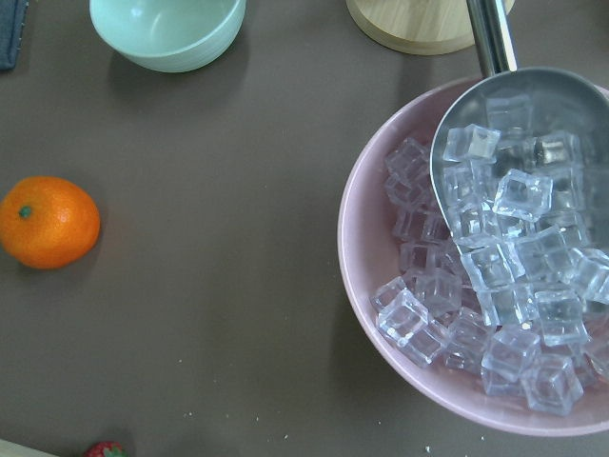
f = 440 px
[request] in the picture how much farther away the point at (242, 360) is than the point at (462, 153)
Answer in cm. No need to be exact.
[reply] 8 centimetres
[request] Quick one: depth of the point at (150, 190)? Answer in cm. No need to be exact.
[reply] 38 centimetres
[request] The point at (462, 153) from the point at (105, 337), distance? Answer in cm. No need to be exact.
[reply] 30 centimetres
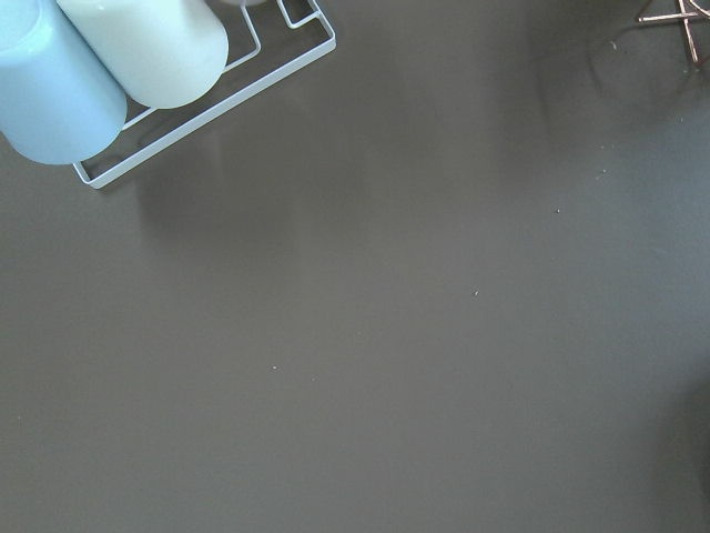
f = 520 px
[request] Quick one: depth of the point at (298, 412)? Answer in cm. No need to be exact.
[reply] 38 centimetres
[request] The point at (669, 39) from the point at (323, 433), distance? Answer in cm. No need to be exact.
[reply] 42 centimetres
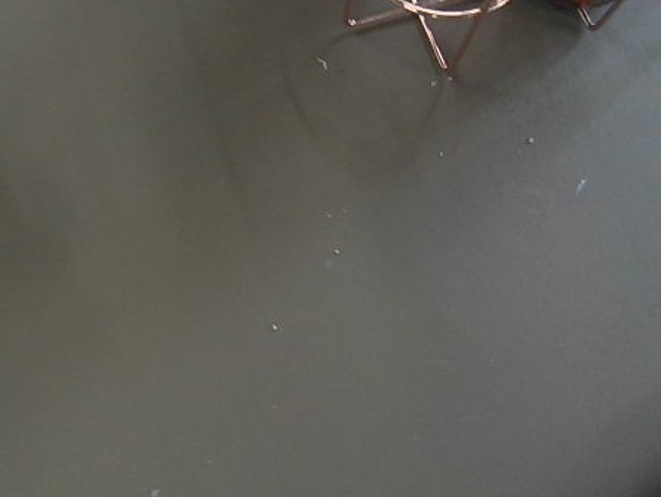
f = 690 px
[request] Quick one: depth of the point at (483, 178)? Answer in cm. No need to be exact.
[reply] 33 centimetres
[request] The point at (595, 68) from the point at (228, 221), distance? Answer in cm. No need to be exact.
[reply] 20 centimetres
